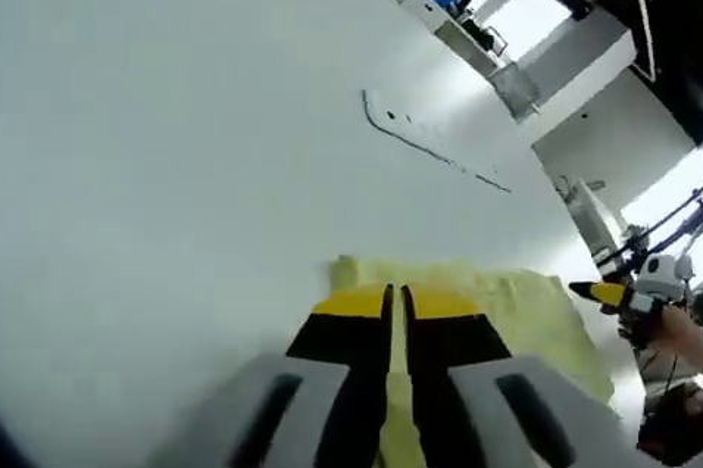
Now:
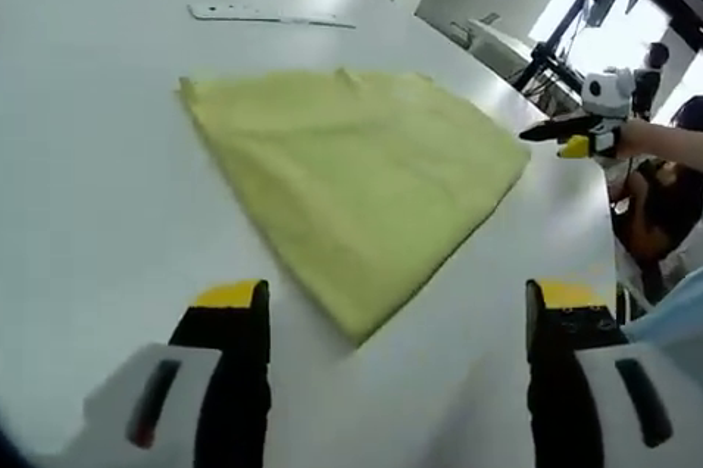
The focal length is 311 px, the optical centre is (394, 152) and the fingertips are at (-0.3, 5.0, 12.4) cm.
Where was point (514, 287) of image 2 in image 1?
out of view
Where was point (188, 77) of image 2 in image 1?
[352, 254]
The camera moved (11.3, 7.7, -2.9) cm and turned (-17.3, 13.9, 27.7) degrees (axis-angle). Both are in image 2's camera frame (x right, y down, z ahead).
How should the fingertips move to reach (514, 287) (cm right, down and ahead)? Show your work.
Match in image 1: out of view, so can't triangulate
Depth ≈ 21.3 cm
Right of the camera ≈ 9.3 cm
Down from the camera ≈ 10.5 cm
From the fingertips = (right, down, depth) − fingertips = (9.3, 10.5, 21.3) − (-0.3, 5.0, 12.4) = (9.6, 5.5, 8.9) cm
Is that point where the fingertips would close? no
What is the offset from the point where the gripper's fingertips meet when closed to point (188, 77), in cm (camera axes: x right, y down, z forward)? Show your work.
Match in image 1: (352, 254)
Lens distortion: too large to triangulate
Depth ≈ 21.1 cm
Right of the camera ≈ -17.1 cm
Down from the camera ≈ -6.3 cm
From the fingertips = (right, down, depth) − fingertips = (-17.1, -6.3, 21.1) − (-0.3, 5.0, 12.4) = (-16.8, -11.3, 8.7) cm
Is that point where the fingertips would close? no
